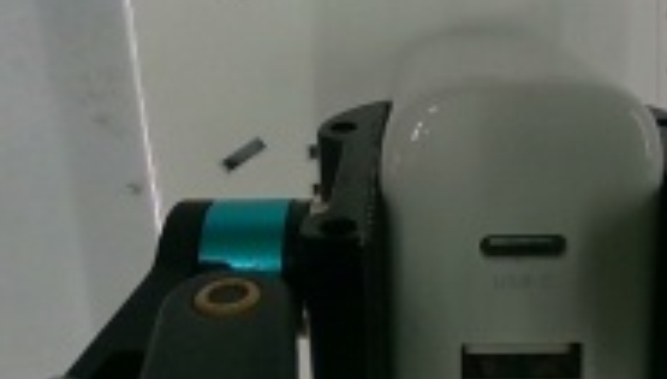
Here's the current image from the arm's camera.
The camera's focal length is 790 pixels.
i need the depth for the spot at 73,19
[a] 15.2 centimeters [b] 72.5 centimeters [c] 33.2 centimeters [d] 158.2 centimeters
a
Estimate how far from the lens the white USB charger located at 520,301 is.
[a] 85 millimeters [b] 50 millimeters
a
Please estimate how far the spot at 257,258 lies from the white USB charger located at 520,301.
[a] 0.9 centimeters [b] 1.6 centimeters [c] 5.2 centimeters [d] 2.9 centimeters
d
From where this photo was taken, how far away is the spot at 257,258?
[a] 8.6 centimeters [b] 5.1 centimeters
a
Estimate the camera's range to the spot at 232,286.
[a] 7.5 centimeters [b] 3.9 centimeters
a
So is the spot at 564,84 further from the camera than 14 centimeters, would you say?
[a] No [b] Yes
a
